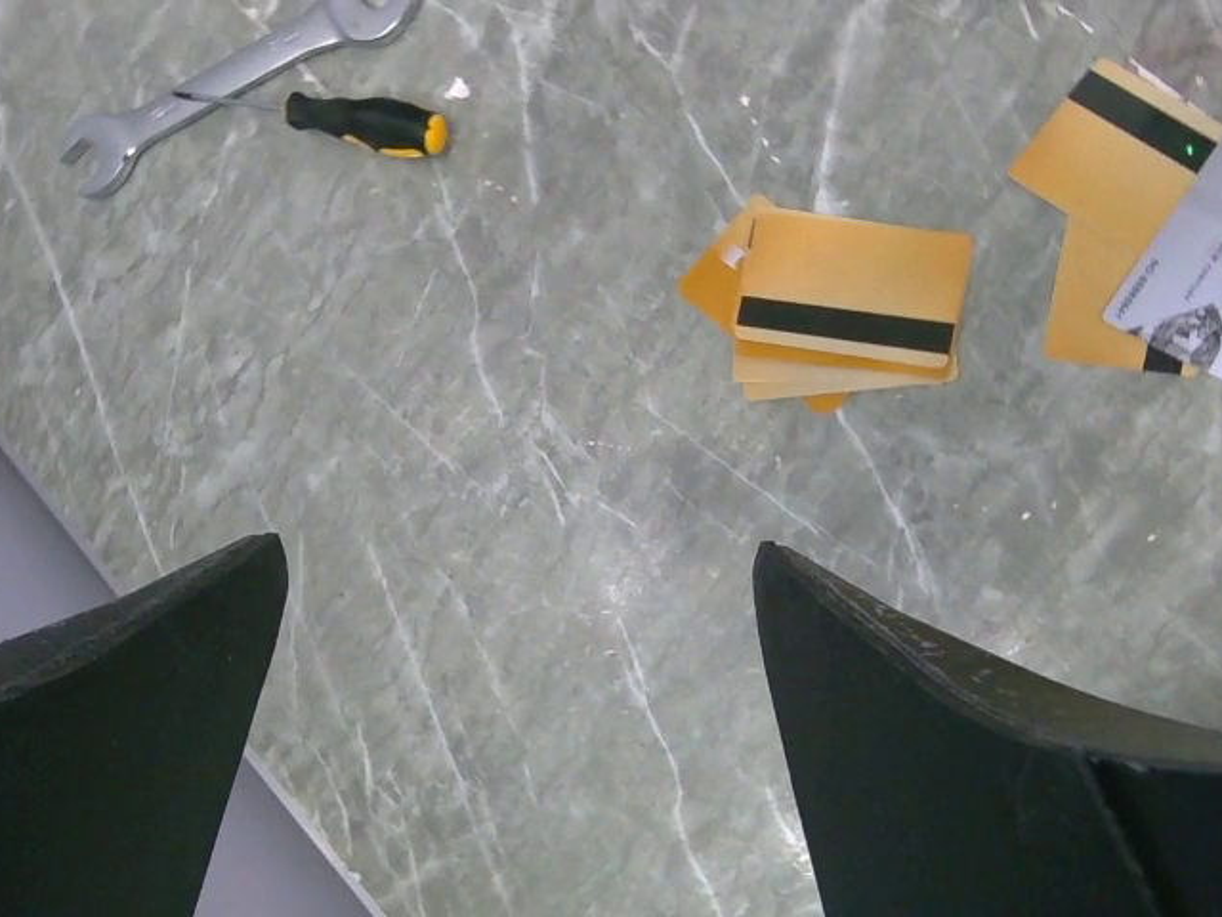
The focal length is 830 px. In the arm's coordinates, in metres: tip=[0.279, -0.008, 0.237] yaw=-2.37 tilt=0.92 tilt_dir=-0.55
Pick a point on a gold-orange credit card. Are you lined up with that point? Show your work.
Gold-orange credit card: pixel (1110, 161)
Spot straight below the gripper: (693, 503)
Offset right in the picture ≈ 0.160 m
Offset up in the picture ≈ 0.137 m
Picture right, in the arm's axes = (cos(yaw), sin(yaw)) = (cos(-2.37), sin(-2.37)) = (-0.717, -0.697)
Picture up, in the arm's axes = (-sin(yaw), cos(yaw)) = (0.697, -0.717)
Move = offset right * picture right + offset up * picture up = 0.160 * (-0.717, -0.697) + 0.137 * (0.697, -0.717) = (-0.019, -0.210) m
Goal = tip + move = (0.279, -0.008) + (-0.019, -0.210) = (0.260, -0.218) m
Distance to move = sqrt((-0.019)^2 + (-0.210)^2) = 0.211 m
Lined up (within 0.02 m)? 0.211 >= 0.02, so no
